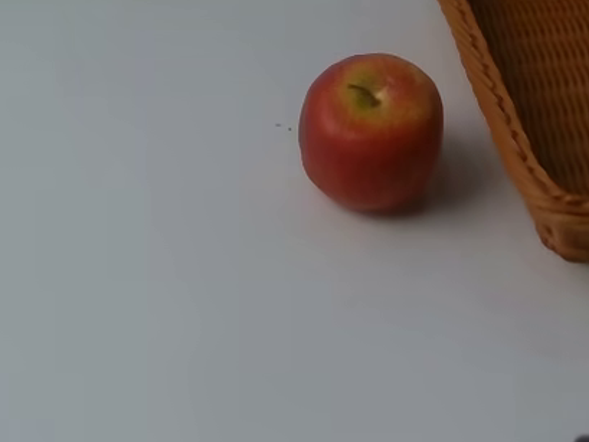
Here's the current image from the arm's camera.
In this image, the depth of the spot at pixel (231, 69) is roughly 59 cm.
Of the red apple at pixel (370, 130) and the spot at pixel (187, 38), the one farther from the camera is the spot at pixel (187, 38).
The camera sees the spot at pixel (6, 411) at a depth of 41 cm.
